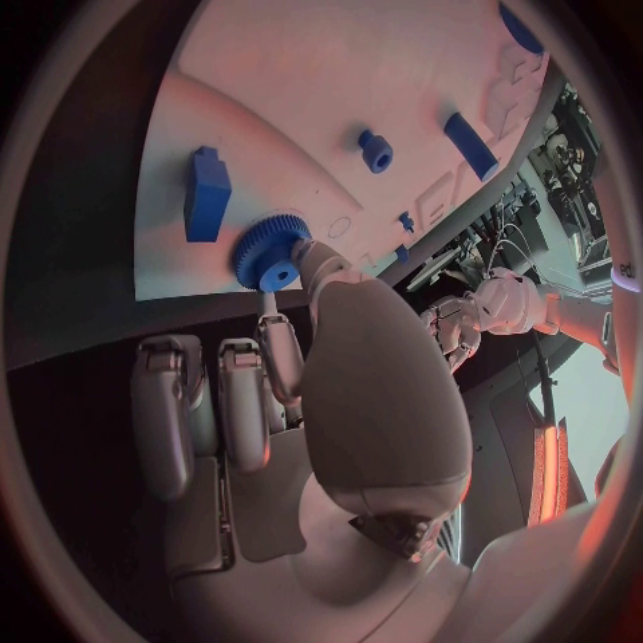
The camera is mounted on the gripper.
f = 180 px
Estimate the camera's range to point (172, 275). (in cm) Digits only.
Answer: 9.3
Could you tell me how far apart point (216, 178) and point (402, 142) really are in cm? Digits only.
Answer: 10.2
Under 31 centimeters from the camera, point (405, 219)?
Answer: yep
